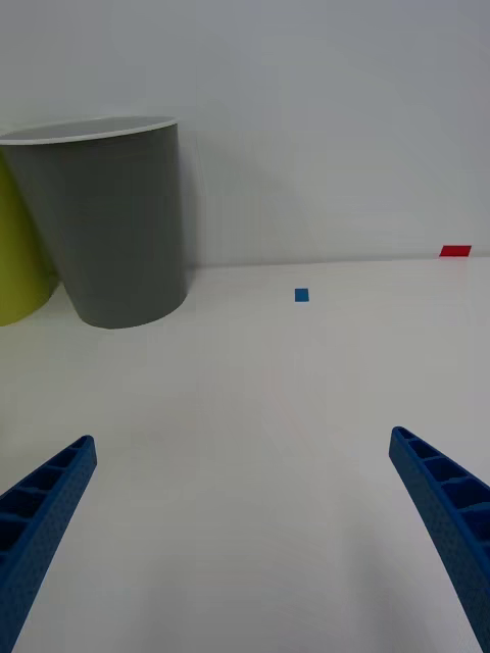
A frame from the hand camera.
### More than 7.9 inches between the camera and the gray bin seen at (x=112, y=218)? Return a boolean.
true

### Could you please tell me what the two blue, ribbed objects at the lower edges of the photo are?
Gripper fingers

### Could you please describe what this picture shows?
A gray, tapered container and part of a yellow-green one stand on a white surface against a white wall, with a small blue square and a small red patch to their right and two blue gripper fingers in the foreground.

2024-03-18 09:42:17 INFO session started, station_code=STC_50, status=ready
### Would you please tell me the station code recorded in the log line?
The station code is STC_50.

